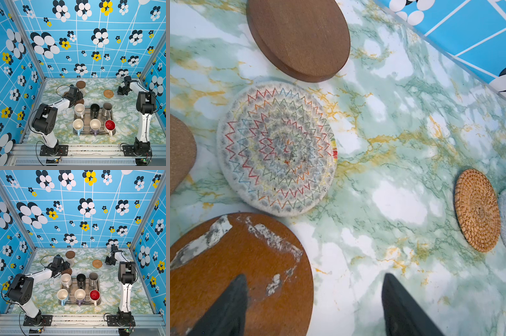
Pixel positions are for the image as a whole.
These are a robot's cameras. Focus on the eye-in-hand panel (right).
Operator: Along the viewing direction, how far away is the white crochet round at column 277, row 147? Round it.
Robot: It's 18 centimetres away.
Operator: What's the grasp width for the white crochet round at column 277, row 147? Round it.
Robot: 10 centimetres
